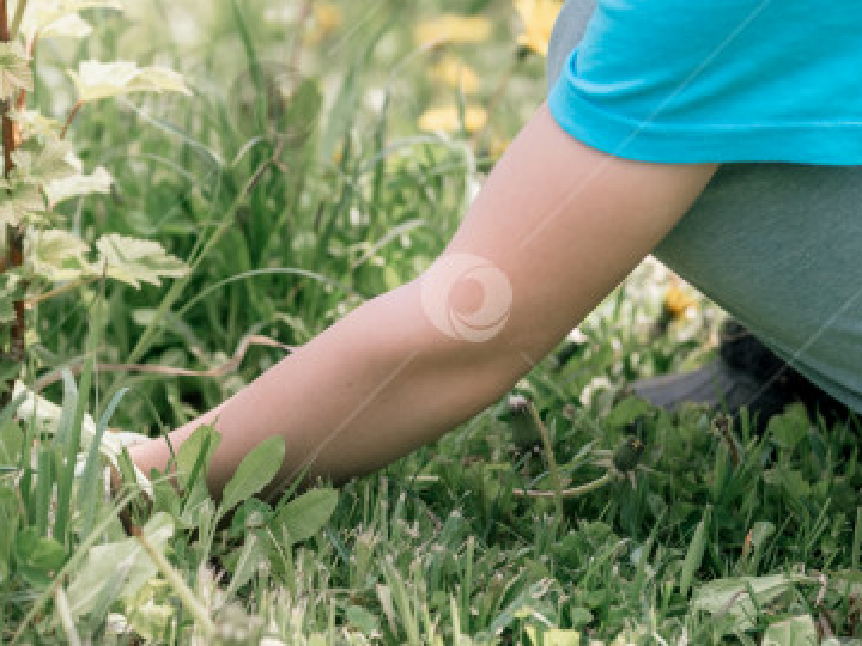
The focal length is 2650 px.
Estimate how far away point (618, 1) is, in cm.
126.2
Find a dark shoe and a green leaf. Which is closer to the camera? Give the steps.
Dark shoe: at (741, 384), depth: about 161.5 cm
Green leaf: at (743, 596), depth: about 135.9 cm
Comparison: 135.9 < 161.5
Answer: green leaf
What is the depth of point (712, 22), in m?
1.238
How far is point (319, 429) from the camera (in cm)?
139.9
